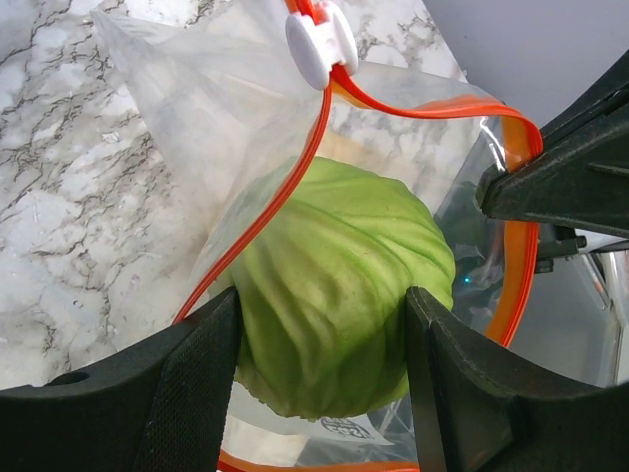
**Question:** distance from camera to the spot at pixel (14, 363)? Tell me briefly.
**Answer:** 253 mm or so.

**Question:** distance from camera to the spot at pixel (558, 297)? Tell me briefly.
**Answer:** 716 mm or so.

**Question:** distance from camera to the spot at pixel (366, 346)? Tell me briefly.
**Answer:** 128 mm or so.

